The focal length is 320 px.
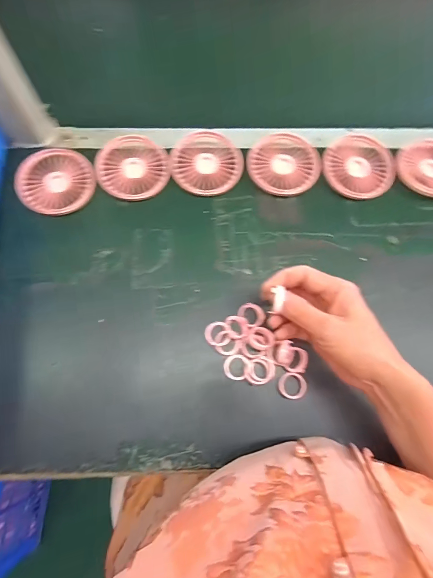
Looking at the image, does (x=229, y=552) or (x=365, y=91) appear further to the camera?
(x=365, y=91)

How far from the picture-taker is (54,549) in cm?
85.3

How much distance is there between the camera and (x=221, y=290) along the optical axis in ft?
1.362

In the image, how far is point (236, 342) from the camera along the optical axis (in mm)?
360

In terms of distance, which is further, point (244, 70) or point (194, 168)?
point (244, 70)

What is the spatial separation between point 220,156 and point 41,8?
0.619 metres

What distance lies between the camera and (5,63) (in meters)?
0.344

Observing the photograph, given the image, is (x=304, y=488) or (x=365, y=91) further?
(x=365, y=91)

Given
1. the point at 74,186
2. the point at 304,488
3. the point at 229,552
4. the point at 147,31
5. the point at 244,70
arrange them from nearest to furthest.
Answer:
the point at 229,552
the point at 304,488
the point at 74,186
the point at 147,31
the point at 244,70

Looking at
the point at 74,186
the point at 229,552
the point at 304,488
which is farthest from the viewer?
the point at 74,186

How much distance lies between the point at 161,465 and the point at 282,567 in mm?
186

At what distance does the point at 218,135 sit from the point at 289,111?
25.28 inches

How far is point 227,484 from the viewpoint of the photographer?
247mm

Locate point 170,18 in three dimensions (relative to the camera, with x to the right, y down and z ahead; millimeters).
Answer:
(-113, -660, 781)

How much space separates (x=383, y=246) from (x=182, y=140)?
294 mm

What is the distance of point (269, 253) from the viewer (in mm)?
398

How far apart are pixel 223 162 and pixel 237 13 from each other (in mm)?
638

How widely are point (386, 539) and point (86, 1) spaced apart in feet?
3.370

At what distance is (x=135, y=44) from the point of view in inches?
31.41

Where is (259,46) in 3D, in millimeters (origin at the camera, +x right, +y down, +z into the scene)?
(111, -628, 829)

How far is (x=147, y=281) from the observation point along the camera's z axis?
388 mm

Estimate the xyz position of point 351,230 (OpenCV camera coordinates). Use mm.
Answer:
(175, -75, 412)

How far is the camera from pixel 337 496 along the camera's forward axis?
8.41 inches
